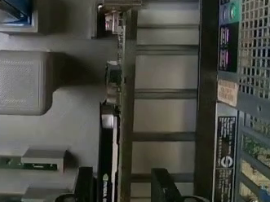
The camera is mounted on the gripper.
Now find how far the gpu at [116, 125] is from the point at [123, 199]. Reply in plain English.
They're about 3.5 inches apart.
Now find how far the point at [157, 76] is from the tray at [74, 28]. Reply in plain English.
They're about 3.3 inches apart.
Now find how far the point at [241, 161] is from the point at [188, 21]. Reply in plain English.
They're about 5.0 inches apart.
